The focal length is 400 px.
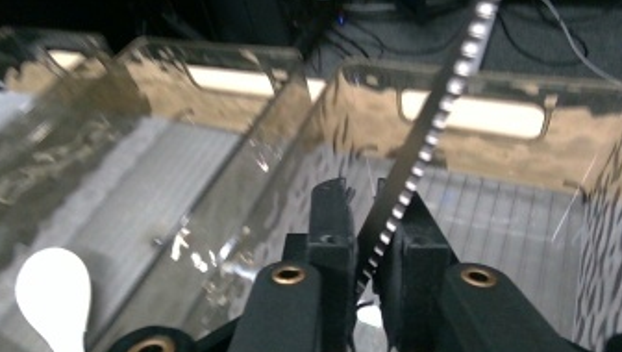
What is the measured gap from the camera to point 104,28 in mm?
1252

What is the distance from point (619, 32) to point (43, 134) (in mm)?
1633

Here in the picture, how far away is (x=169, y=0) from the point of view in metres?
1.35

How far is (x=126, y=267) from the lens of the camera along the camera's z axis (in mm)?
279

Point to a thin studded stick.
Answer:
(432, 126)

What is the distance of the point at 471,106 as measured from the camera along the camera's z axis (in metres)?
0.24

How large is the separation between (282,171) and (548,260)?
15.7 centimetres

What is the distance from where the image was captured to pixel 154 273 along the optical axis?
18.3 cm

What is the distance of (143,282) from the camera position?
7.05 inches

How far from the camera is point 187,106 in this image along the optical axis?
1.196 ft

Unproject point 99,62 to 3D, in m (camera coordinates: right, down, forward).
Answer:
(-0.174, -0.094, 0.334)

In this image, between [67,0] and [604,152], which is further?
[67,0]

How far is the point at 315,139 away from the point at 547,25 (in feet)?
4.96

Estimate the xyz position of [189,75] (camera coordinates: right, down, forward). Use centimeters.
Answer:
(-10.0, -8.3, 33.5)

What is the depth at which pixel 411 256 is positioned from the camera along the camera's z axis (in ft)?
0.23

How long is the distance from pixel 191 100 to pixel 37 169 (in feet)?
0.42

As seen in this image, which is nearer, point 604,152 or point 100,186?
point 604,152
